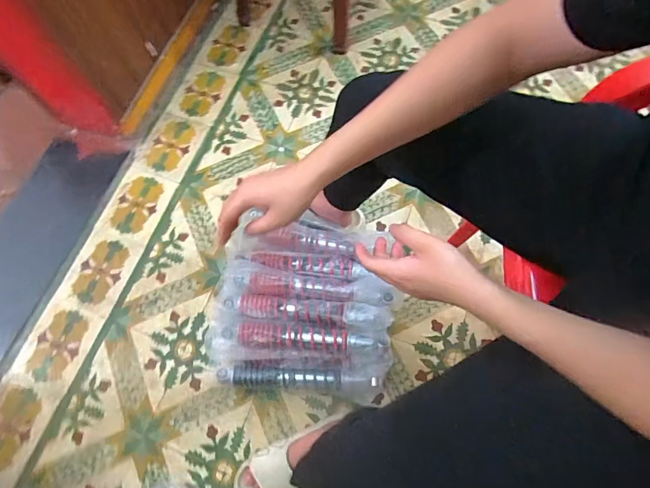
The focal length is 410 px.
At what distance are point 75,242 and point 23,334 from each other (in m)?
0.266

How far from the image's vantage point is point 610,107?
52.2 cm

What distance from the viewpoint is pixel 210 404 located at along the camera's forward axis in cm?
92.0

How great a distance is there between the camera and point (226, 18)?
1.320m

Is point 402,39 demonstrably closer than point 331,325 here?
No

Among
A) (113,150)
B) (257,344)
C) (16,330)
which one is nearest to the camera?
(257,344)

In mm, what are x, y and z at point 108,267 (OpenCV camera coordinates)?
(-559, 61, 1045)

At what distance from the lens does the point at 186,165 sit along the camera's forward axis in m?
1.147

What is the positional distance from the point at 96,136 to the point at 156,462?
887 millimetres

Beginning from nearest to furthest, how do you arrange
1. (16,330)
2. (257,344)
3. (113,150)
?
(257,344) → (16,330) → (113,150)

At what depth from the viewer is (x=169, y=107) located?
121.6 cm

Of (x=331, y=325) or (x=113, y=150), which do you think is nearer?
(x=331, y=325)

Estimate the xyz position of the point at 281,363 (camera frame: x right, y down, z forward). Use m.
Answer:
(-0.097, 0.263, 0.901)

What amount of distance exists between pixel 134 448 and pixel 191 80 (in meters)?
1.019

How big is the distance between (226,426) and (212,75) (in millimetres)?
991

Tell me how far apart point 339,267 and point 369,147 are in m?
0.506

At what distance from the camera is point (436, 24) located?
4.188 feet

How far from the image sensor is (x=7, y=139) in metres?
1.293

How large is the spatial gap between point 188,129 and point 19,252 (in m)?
0.563

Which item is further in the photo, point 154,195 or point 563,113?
point 154,195

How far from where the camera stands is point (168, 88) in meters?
1.231

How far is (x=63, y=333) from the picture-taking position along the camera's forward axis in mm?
984

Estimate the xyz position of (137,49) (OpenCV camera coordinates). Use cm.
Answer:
(-49.7, -51.4, 107.4)
